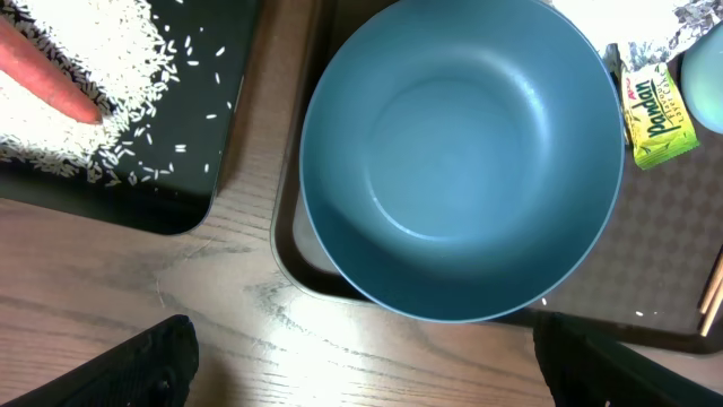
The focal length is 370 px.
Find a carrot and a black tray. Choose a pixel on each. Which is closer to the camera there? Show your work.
Carrot: pixel (26, 66), depth ≈ 20.7 cm
Black tray: pixel (644, 271), depth ≈ 30.2 cm
Compare the depths: 20.7 < 30.2
Closer to the camera: carrot
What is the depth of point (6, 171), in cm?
23.3
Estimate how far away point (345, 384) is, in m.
0.29
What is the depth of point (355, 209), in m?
0.26
